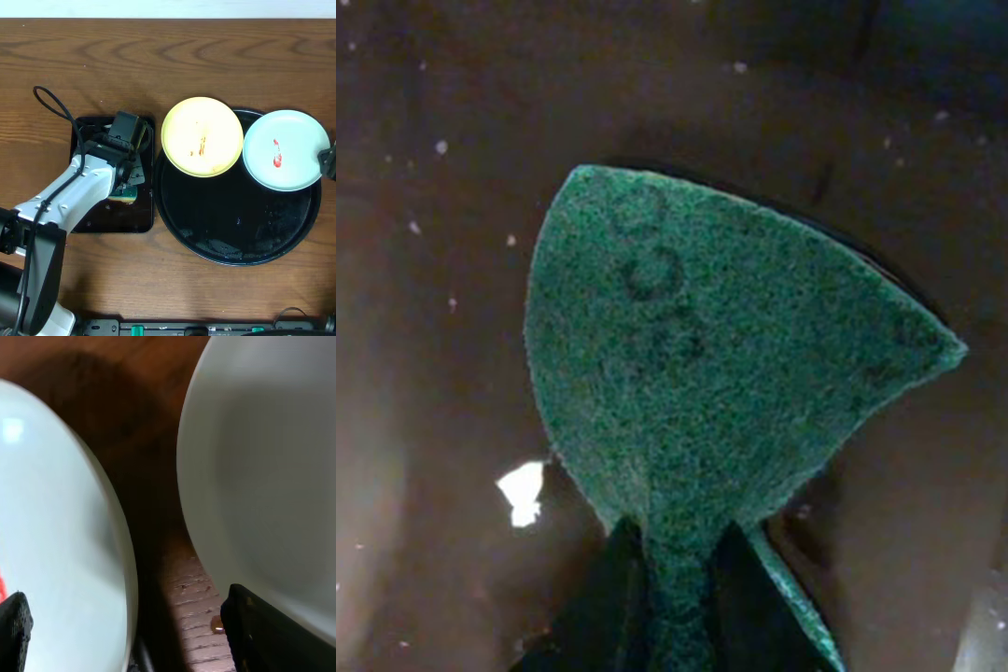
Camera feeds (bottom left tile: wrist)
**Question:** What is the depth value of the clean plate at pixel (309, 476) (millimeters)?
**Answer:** 129mm

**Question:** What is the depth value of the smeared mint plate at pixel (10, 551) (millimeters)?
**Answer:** 179mm

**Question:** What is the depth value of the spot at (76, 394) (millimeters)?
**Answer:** 168mm

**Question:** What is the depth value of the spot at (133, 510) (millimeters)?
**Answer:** 156mm

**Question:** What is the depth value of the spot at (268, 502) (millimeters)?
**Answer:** 132mm

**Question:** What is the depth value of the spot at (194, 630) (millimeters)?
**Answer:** 145mm

